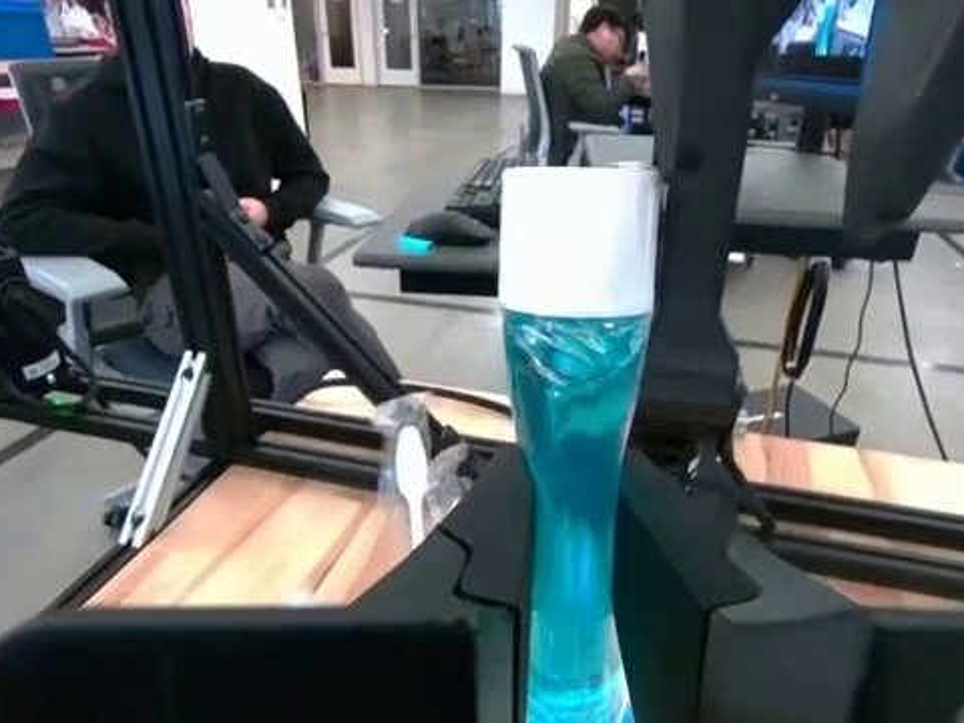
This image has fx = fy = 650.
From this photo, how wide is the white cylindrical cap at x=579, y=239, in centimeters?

2.1

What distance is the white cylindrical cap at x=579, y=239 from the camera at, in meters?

0.085

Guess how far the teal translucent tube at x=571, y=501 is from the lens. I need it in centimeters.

9.0

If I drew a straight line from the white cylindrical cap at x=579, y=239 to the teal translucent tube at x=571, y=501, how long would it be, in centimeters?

3.6

